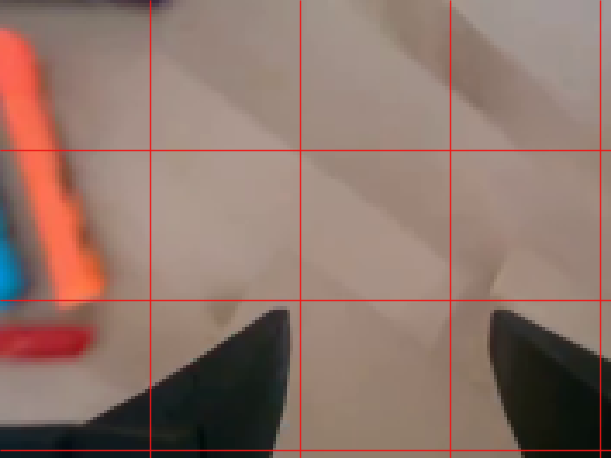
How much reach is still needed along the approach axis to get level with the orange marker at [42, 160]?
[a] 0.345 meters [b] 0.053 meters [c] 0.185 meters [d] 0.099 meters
[d] 0.099 meters
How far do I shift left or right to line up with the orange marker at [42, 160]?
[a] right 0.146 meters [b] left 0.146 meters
[b] left 0.146 meters
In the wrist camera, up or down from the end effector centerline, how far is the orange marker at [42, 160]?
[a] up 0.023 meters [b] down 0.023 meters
[a] up 0.023 meters
